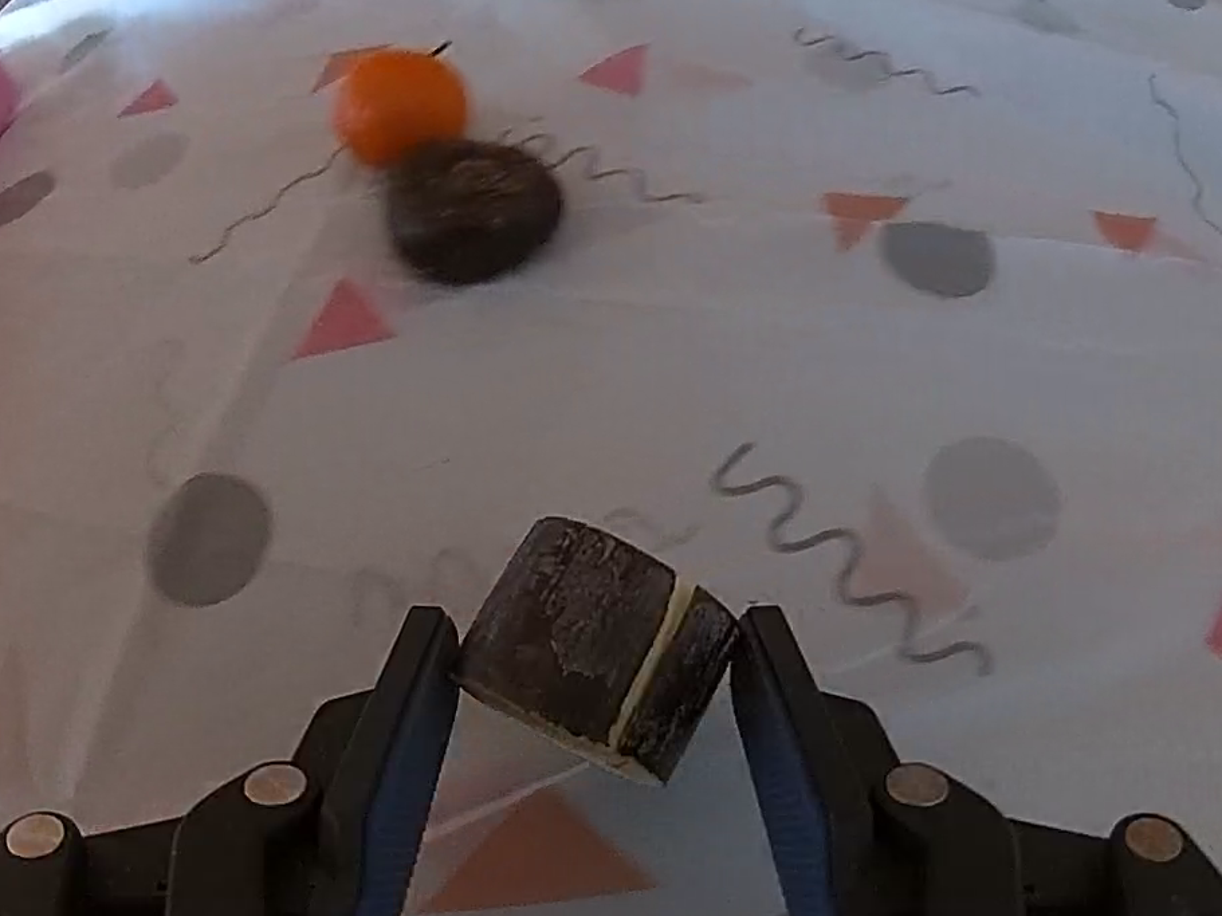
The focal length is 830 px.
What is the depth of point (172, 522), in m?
0.164
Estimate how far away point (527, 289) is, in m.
0.198
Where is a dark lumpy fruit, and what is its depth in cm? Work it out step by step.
Pixel: (472, 212)
Opposite edges: (386, 211), (561, 211)
Size in the image = 561 - 386 = 175 px
Actual size: about 4.3 cm
Distance = focal length * actual size / size in the image = 830 * 4.3 / 175 = 20.4 cm
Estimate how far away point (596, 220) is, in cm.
21.1
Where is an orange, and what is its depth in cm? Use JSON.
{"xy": [397, 98], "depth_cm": 20.8}
